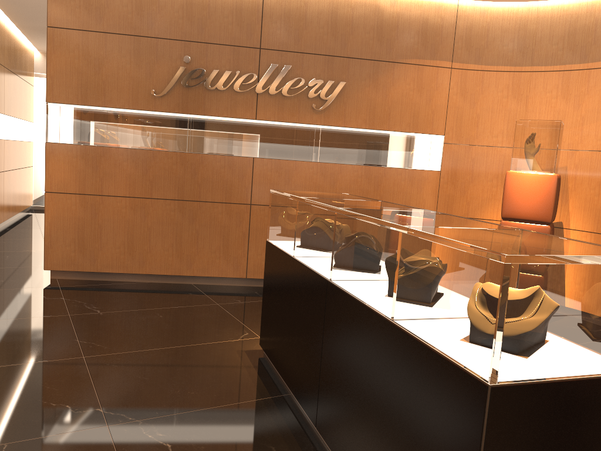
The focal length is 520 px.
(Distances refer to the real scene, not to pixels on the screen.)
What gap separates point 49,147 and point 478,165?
4.67m

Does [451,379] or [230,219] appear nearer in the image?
[451,379]

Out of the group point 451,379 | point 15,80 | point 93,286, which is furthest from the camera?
point 15,80

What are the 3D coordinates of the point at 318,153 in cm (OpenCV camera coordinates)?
(20, -80, 576)

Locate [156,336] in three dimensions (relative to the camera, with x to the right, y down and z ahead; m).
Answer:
(-1.13, 0.87, 4.09)

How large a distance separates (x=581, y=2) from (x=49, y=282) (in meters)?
6.26

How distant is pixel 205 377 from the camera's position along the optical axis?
3.40 m

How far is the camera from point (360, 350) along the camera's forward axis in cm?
226

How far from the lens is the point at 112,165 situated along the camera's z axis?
5482mm

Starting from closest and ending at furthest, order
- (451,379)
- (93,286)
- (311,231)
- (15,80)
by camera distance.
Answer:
(451,379)
(311,231)
(93,286)
(15,80)

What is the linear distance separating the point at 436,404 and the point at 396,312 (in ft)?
1.27

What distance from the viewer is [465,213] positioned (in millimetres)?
6034

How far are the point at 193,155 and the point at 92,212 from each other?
1232 mm

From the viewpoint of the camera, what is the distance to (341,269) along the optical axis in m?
2.49

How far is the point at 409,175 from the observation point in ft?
19.4

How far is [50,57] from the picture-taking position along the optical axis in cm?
527

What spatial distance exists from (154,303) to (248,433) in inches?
99.0

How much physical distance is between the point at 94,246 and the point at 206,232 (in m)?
1.20

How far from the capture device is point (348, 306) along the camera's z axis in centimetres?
239

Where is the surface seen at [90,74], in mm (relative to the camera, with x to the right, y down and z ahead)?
(-2152, -1550, 5338)

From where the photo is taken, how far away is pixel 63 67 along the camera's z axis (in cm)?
530

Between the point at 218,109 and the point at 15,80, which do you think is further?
the point at 15,80

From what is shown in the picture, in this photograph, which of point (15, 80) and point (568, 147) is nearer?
point (568, 147)
